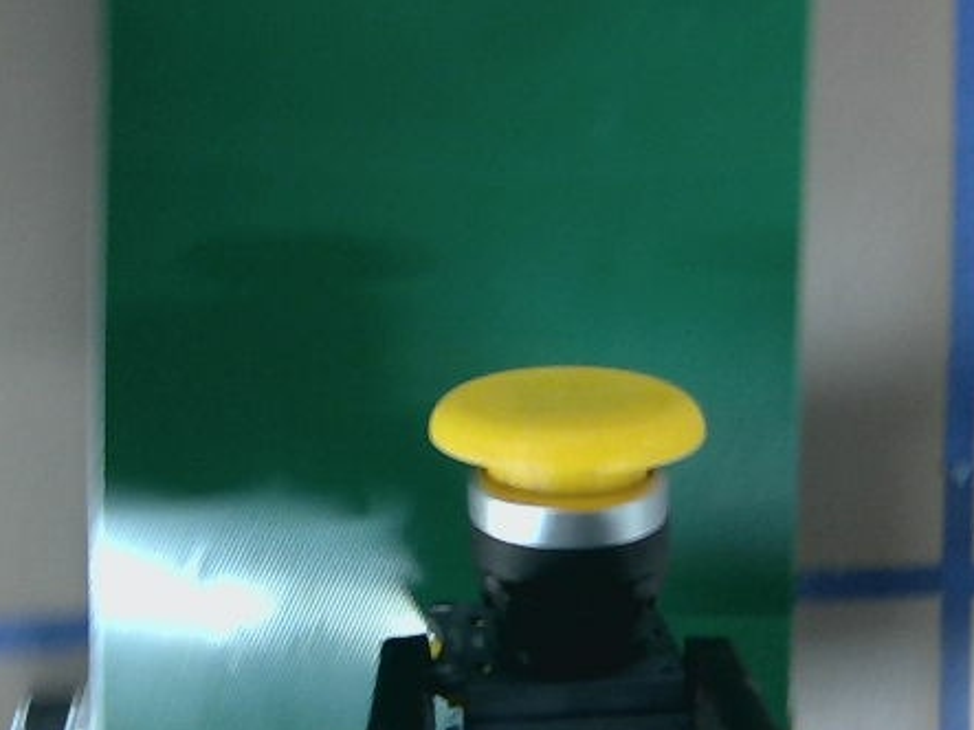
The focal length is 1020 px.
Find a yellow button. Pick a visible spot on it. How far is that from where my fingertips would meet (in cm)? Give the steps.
Where the fingertips would meet: at (555, 699), depth ≈ 16.0 cm
Yellow button: at (550, 429), depth ≈ 13.6 cm
Forward = object depth - fingertip depth = 13.6 - 16.0 = -2.4 cm
Right of the fingertips ≈ -0.3 cm
Down from the fingertips ≈ -4.5 cm
Distance = sqrt(forward^2 + right^2 + down^2) = sqrt((-2.4)^2 + (-0.3)^2 + (-4.5)^2) = 5.1 cm
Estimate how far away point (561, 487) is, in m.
0.135
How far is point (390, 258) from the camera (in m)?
0.211
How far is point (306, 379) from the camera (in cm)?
21.1
